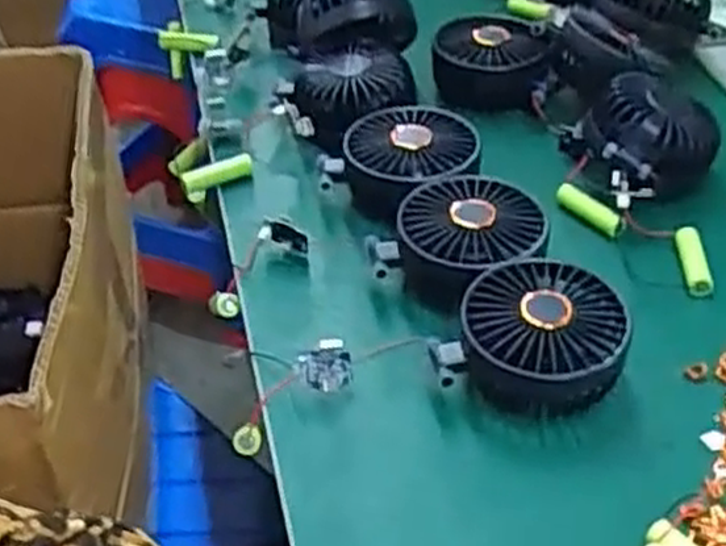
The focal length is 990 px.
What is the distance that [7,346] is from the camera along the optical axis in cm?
74.7

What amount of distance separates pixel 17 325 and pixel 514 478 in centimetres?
42.6

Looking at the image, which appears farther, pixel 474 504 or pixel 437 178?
pixel 437 178

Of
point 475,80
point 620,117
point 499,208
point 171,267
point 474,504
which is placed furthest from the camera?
point 171,267

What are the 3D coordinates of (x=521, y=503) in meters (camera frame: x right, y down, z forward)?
(0.077, 0.112, 0.475)

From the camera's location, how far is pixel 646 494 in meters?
0.462

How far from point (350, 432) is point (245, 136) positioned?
0.272 meters

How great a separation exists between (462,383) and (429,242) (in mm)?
89

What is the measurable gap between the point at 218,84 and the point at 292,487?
1.202 ft

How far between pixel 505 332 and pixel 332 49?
29.8 cm

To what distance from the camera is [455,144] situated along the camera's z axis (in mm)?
625

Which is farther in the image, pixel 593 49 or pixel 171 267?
pixel 171 267

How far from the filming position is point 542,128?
0.702m

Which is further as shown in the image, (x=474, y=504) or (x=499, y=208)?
(x=499, y=208)

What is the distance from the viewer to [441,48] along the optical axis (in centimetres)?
71.9

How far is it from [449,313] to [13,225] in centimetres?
36.5

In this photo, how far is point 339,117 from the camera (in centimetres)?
67.6

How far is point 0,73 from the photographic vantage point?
0.696m

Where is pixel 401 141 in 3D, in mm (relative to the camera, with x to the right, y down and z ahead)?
(25, -82, 627)

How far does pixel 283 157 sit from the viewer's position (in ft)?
2.247

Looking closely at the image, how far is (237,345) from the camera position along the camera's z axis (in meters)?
1.544

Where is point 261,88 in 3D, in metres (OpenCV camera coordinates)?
(-0.074, -0.134, 0.736)

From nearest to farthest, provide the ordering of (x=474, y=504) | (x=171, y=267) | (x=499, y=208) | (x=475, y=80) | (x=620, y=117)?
1. (x=474, y=504)
2. (x=499, y=208)
3. (x=620, y=117)
4. (x=475, y=80)
5. (x=171, y=267)
